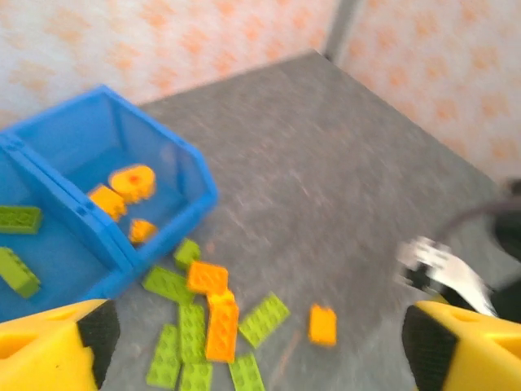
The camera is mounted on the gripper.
Are the gripper fingertips closer than 0.2 metres to the long green brick at 269,315? Answer yes or no. -> No
Would the gripper still be short of the orange lego at 322,319 after advancing 0.52 metres in the direction it points? Answer yes or no. -> No
Lining up with the orange lego at 322,319 — what's the left/right and up/down move for the gripper? -> Right by 0.081 metres, down by 0.251 metres
Going 0.11 metres along the direction the fingers point: short of the stray orange brick at 207,277 still? Answer yes or no. -> Yes
The stray orange brick at 207,277 is to the right of the end effector, true? Answer yes or no. -> No
